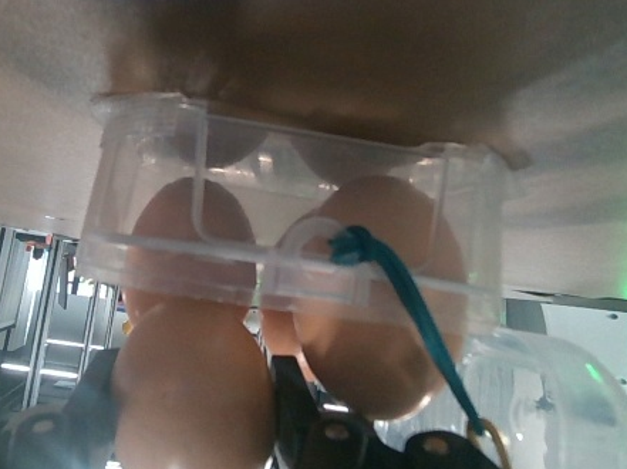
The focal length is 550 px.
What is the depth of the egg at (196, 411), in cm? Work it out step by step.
Actual span ~ 3.8 cm
Opposite edges: (118, 411), (273, 411)
Span in the image = 273 - 118 = 155 px
Distance from the camera = focal length * actual span / span in the image = 550 * 3.8 / 155 = 13.5 cm
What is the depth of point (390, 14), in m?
0.07
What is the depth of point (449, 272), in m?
0.12
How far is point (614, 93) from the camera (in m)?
0.08
